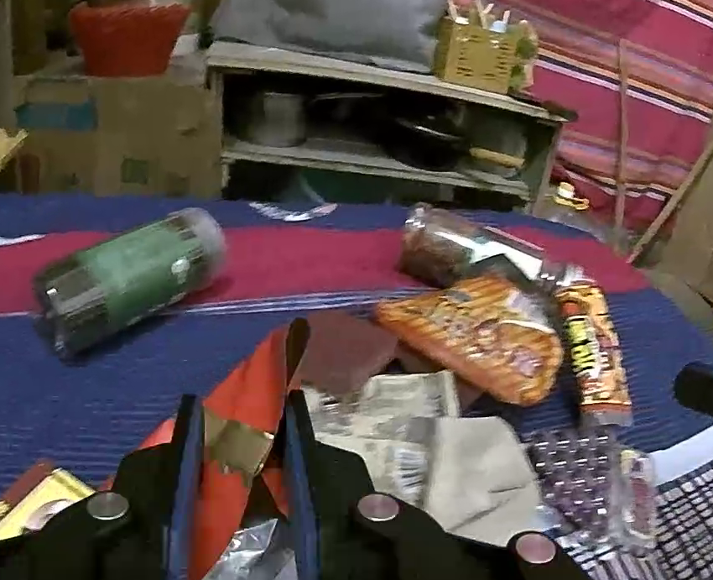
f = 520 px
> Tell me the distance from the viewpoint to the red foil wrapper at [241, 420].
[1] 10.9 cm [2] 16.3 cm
[1] 10.9 cm
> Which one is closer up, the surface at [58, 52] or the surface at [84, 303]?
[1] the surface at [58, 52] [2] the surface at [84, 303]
[2] the surface at [84, 303]
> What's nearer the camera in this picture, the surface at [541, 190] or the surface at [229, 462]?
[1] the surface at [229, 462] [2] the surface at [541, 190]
[1] the surface at [229, 462]
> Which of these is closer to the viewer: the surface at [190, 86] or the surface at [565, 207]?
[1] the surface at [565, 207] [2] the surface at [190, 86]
[2] the surface at [190, 86]
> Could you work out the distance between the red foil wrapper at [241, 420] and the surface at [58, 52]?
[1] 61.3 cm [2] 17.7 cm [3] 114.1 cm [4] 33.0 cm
[3] 114.1 cm
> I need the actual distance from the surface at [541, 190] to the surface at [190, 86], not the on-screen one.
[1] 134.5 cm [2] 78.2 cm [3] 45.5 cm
[2] 78.2 cm
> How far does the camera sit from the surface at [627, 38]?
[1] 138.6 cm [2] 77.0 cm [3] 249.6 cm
[1] 138.6 cm
